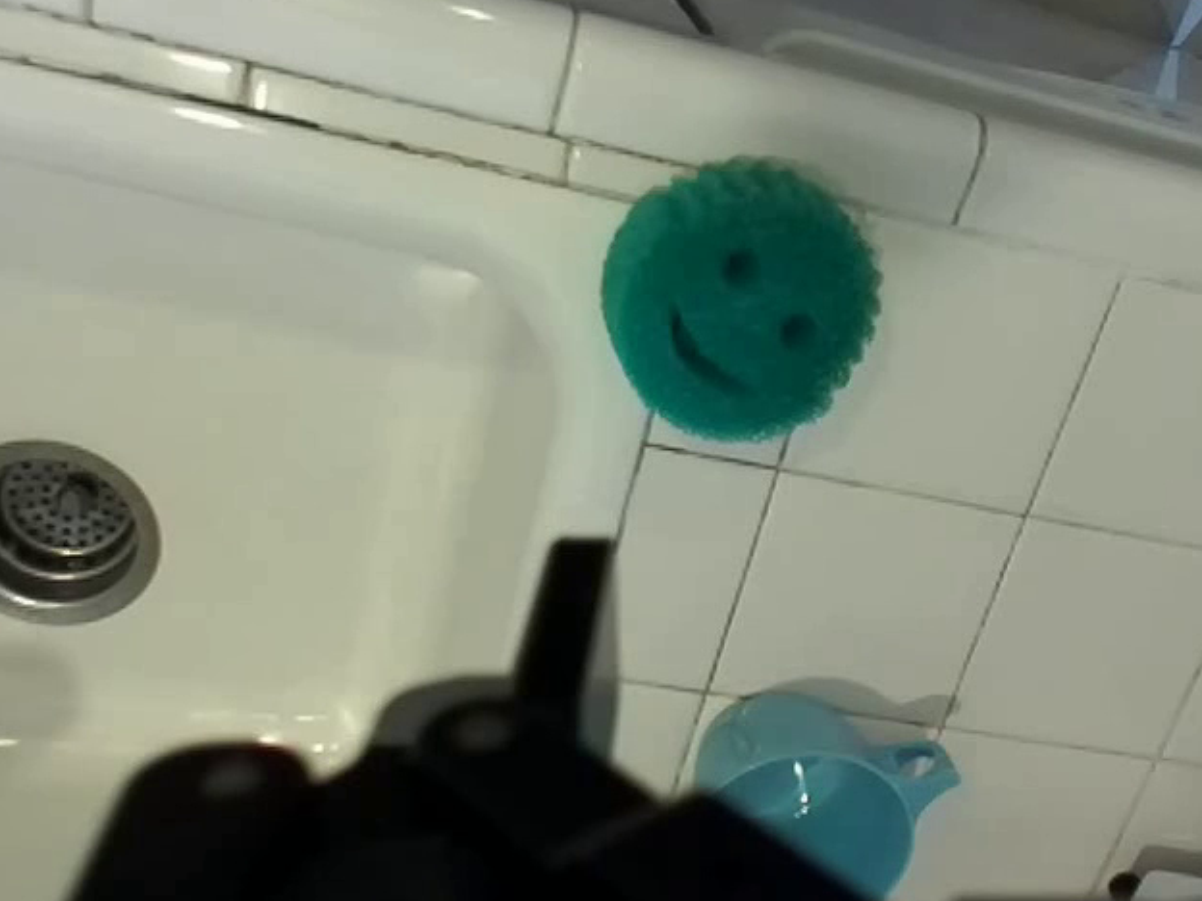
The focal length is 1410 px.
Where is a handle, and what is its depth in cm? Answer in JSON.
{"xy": [923, 772], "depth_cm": 57.8}
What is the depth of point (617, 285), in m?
0.500
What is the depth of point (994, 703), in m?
0.644
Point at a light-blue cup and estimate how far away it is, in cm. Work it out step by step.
Location: (836, 792)
Endpoints: (721, 712), (914, 828)
Size in the image = sqrt((914 - 721)^2 + (828 - 712)^2) = 225 px
Actual size ≈ 9.5 cm
Distance from the camera = focal length * actual size / size in the image = 1410 * 9.5 / 225 = 59.5 cm
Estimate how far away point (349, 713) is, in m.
0.827
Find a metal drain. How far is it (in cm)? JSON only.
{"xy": [41, 513], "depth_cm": 75.1}
